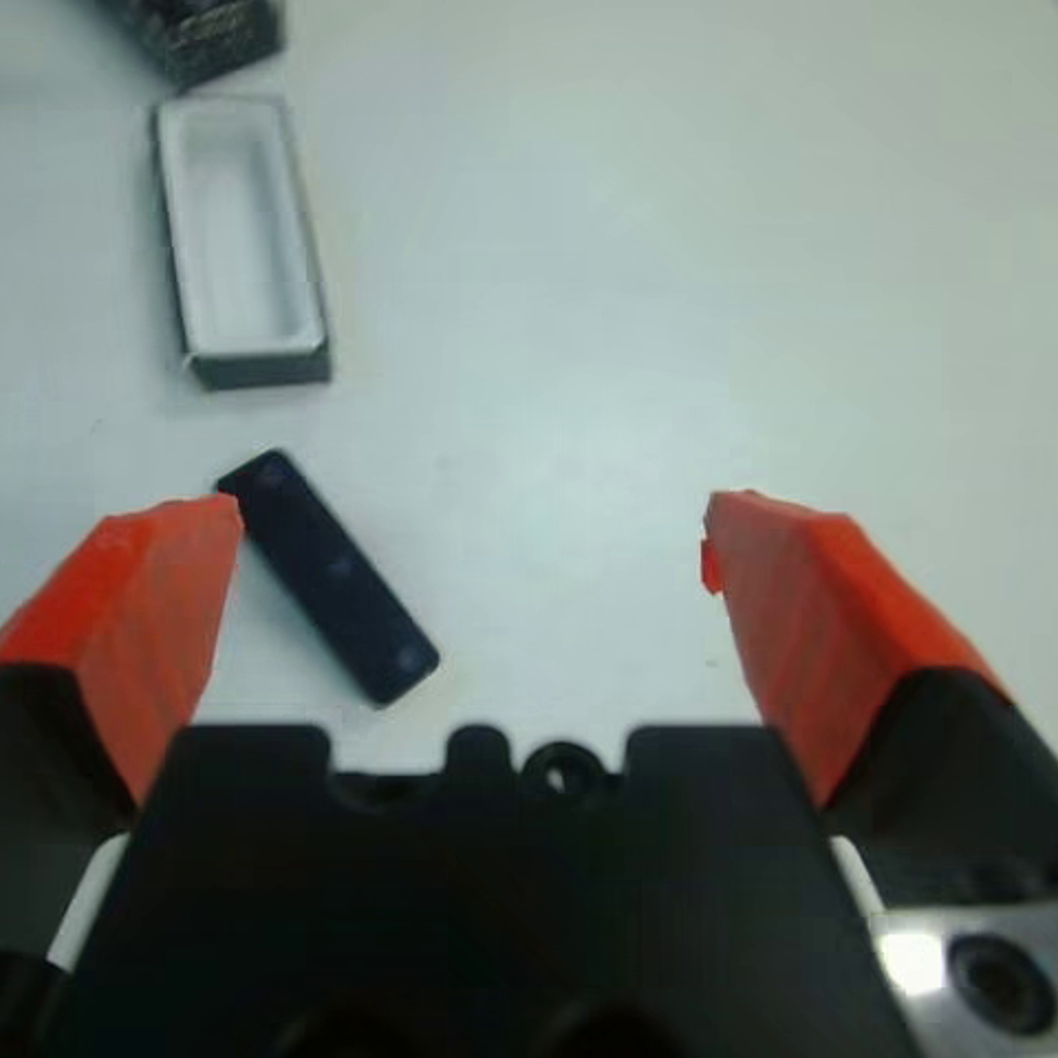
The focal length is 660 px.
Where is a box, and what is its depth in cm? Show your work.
Pixel: (243, 232)
Edges: (219, 96), (263, 384)
Span in the image = √((263 − 219)² + (384 − 96)²) = 291 px
Real span ≈ 10.3 cm
Distance = focal length × real span ÷ span in the image = 660 × 10.3 ÷ 291 = 23.4 cm
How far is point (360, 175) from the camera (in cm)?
25.2
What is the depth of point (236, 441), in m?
0.219
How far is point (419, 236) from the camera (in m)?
0.252
